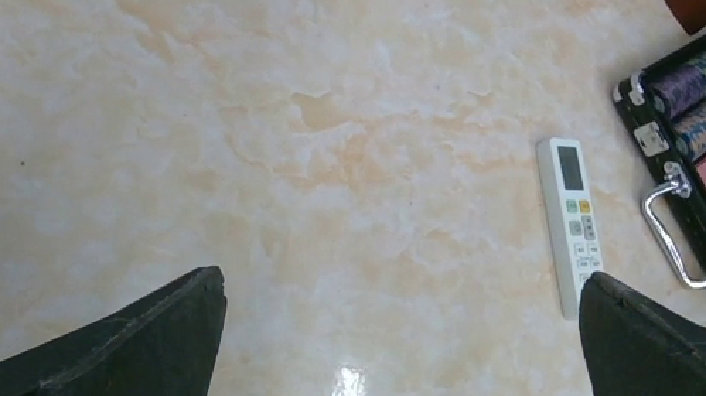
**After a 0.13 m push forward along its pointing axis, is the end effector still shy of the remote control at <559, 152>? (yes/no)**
yes

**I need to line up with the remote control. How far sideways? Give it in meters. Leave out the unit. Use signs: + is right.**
0.135

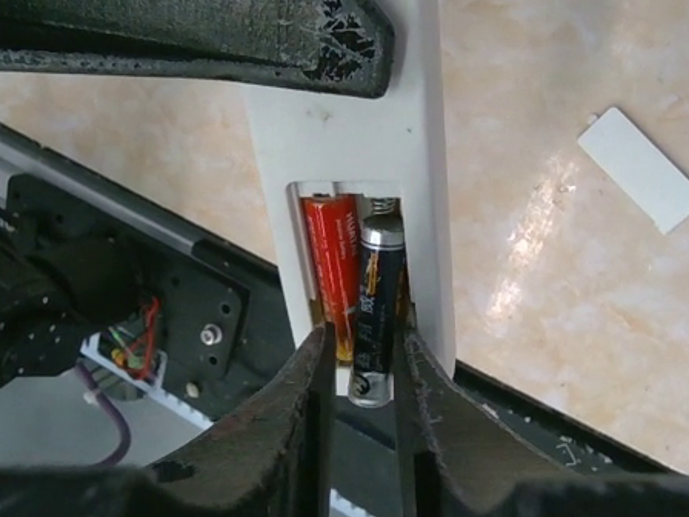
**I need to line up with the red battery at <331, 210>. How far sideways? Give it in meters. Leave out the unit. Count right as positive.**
-0.006

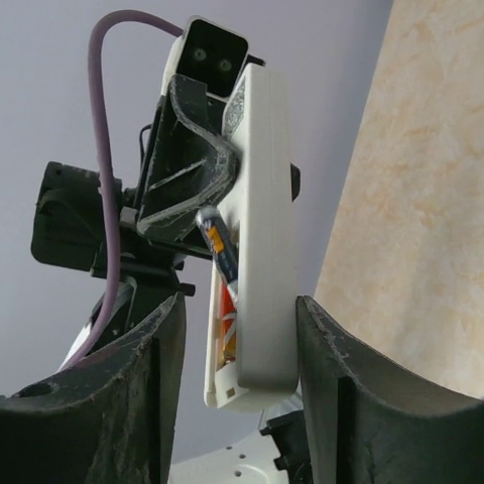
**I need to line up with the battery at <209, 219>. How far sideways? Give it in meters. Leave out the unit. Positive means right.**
-0.013

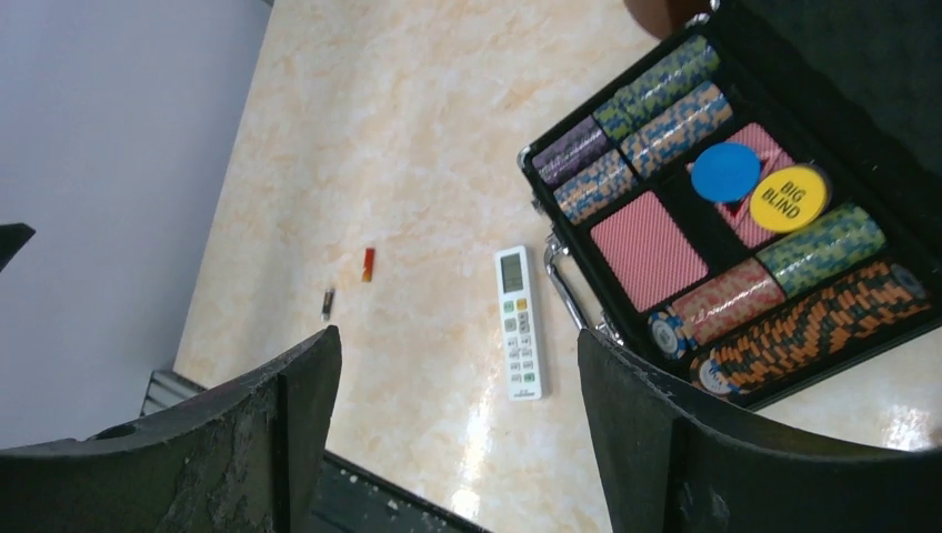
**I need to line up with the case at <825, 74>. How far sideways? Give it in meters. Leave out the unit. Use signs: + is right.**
0.264

